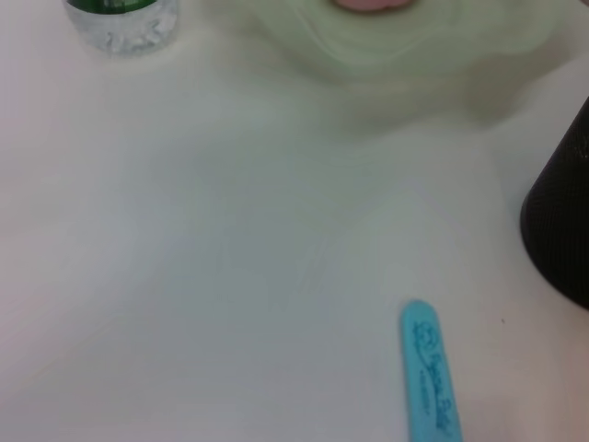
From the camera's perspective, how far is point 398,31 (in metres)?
0.311

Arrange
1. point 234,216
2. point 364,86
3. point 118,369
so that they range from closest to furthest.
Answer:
point 118,369 < point 234,216 < point 364,86

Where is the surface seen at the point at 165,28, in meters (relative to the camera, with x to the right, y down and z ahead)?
(-0.072, -0.103, 0.299)

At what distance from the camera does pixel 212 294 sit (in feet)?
0.750

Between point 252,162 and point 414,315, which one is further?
point 252,162

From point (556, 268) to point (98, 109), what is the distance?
22.6 cm

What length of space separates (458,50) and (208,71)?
0.131 m

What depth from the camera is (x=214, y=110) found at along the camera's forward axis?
283 millimetres

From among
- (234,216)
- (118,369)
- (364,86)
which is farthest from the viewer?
(364,86)

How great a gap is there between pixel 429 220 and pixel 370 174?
36 mm

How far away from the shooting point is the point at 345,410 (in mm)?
204

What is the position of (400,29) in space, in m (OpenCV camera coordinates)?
(0.055, -0.107, 0.312)

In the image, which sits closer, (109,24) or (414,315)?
(414,315)

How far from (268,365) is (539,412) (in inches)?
3.98

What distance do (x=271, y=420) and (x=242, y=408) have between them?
12mm

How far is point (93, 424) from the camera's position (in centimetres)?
20.1

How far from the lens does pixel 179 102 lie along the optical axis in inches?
11.25

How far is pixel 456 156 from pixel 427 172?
1.8cm

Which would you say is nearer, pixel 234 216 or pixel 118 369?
pixel 118 369

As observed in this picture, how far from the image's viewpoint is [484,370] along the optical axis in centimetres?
21.3

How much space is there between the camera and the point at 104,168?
10.34 inches

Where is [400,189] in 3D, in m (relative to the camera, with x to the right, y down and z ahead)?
(0.046, -0.015, 0.259)

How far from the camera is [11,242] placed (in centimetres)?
24.1
